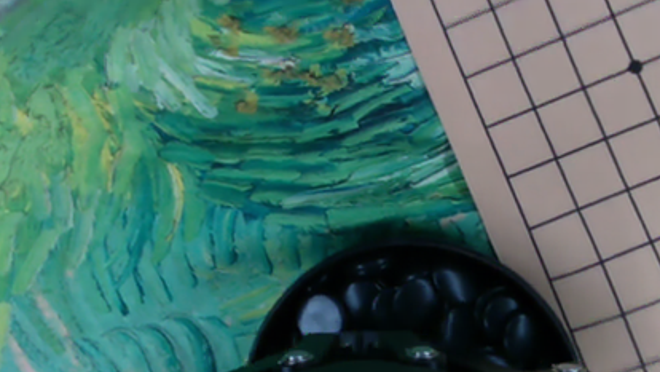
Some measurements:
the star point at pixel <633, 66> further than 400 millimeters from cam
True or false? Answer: False
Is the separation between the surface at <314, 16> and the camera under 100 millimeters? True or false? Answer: False
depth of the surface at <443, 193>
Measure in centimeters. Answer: 31.6 centimeters
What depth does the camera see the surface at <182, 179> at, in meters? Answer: 0.334 meters
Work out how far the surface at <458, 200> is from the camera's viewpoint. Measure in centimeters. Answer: 31.5 centimeters
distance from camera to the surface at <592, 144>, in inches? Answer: 12.1 inches
